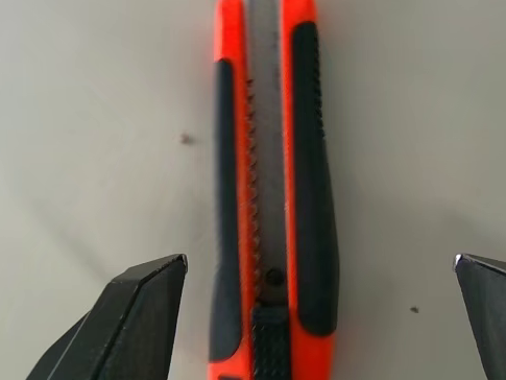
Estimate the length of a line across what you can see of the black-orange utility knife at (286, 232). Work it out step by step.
Physical span ≈ 3.0 cm
Opposite edges: (218, 231), (336, 233)
Span in the image = √((336 - 218)² + (233 - 231)²) = 118 px
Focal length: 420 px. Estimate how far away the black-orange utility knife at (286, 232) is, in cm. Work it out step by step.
Depth = focal length × physical span / span in the image = 420 × 3.0 / 118 = 10.7 cm
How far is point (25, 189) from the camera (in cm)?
12.1
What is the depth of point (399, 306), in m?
0.108
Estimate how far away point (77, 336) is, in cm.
6.5
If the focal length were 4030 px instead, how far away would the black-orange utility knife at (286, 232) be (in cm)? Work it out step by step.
Depth = focal length × physical span / span in the image = 4030 × 3.0 / 118 = 102.5 cm
